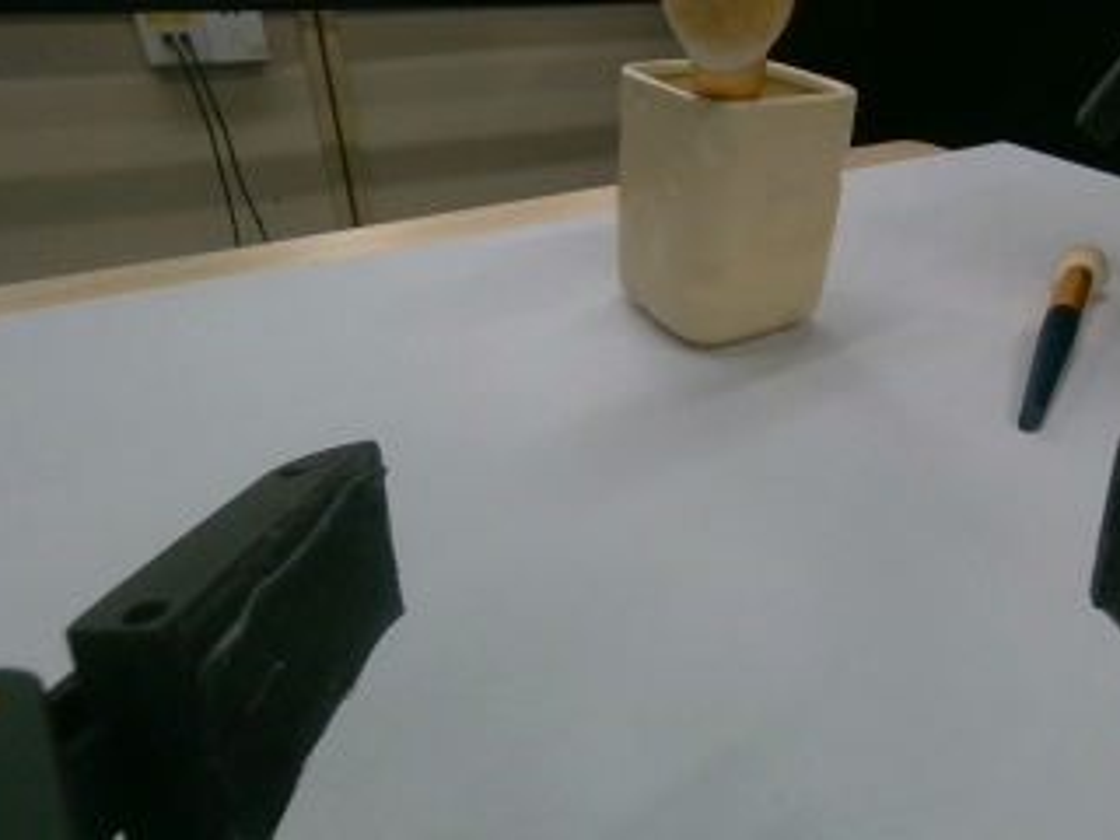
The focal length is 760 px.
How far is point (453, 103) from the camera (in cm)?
147.7
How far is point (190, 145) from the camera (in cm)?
123.0
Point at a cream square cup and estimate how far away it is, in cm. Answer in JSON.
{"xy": [726, 166], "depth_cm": 29.5}
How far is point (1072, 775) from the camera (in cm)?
18.4
